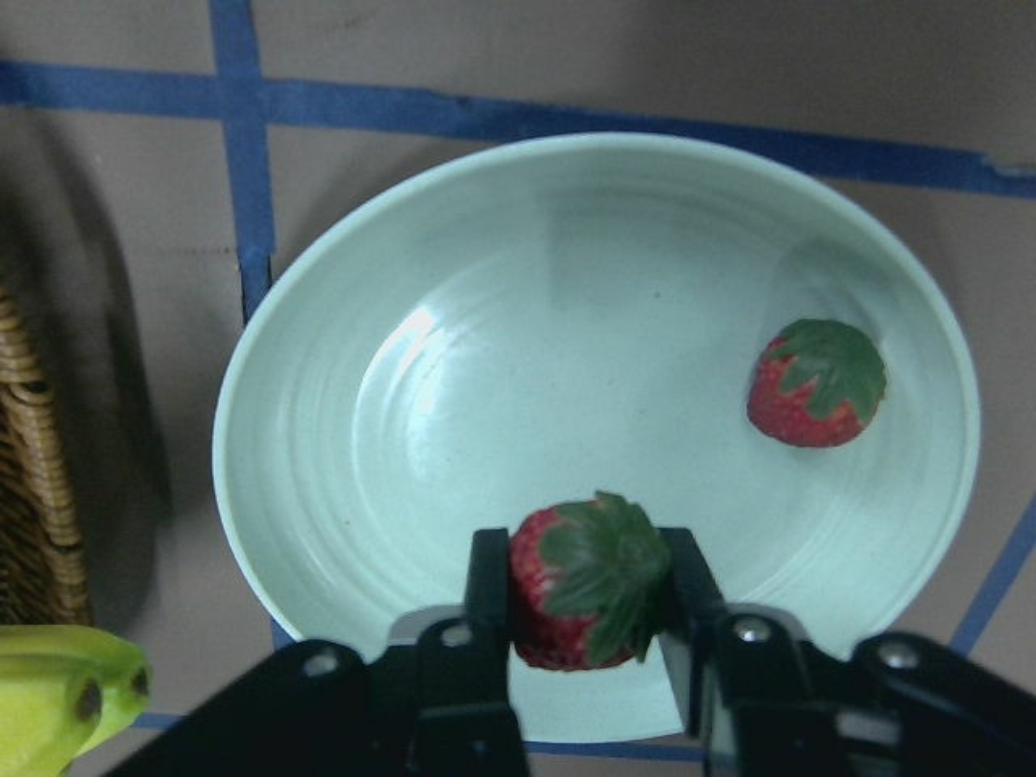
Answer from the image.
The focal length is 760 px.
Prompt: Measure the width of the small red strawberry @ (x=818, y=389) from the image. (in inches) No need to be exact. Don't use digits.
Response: one inch

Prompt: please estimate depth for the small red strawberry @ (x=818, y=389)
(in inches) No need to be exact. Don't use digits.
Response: seven inches

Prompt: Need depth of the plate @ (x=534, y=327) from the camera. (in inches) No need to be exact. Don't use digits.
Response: eight inches

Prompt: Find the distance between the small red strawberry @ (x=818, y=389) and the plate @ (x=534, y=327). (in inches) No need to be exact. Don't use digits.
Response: three inches

